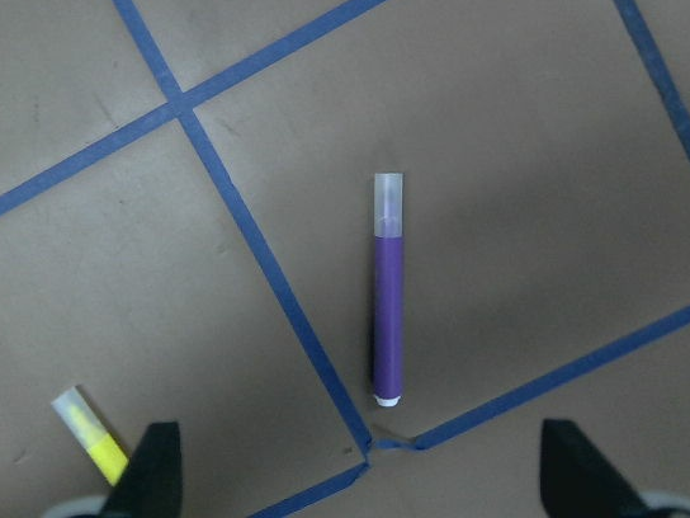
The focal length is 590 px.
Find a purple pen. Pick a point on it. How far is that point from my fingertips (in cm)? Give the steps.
Where the fingertips would meet: pixel (363, 426), depth ~ 16.0 cm
Purple pen: pixel (386, 182), depth ~ 30.3 cm
Ahead = object depth - fingertip depth = 30.3 - 16.0 = 14.3 cm
Right of the fingertips ~ 2.2 cm
Down from the fingertips ~ -7.4 cm
Distance = sqrt(ahead**2 + right**2 + down**2) = sqrt(14.3**2 + 2.2**2 + (-7.4)**2) = 16.3 cm
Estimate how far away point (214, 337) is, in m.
0.316
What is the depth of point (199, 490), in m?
0.323
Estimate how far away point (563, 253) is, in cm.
30.0
